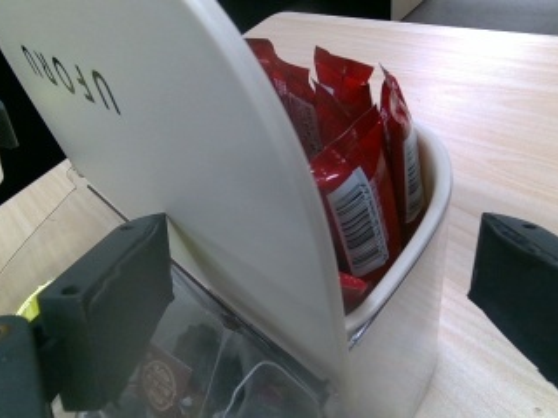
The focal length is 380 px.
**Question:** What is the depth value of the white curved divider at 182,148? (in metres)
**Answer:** 0.071 metres.

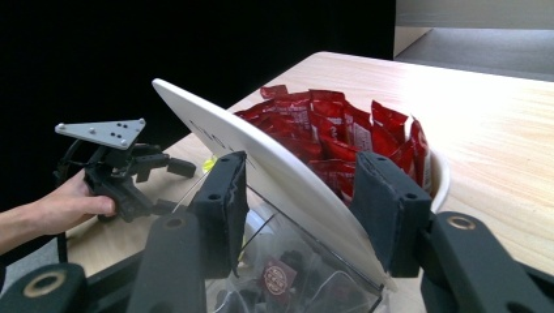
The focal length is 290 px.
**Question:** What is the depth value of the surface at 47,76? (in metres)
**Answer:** 0.795 metres.

